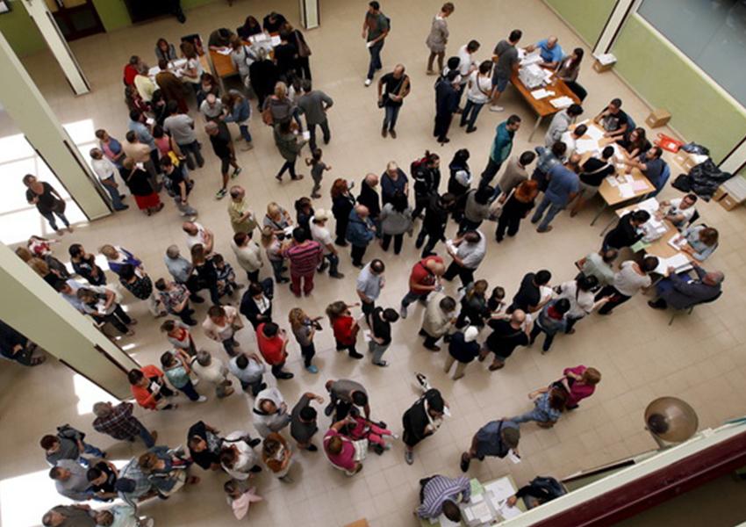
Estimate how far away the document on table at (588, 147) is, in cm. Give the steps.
Endpoints: (575, 149), (599, 149)
True size ≈ 36.8 cm
Size in the image = 599 - 575 = 24 px
Focal length ≈ 500 px
Distance = focal length × true size / size in the image = 500 × 36.8 / 24 = 766.7 cm
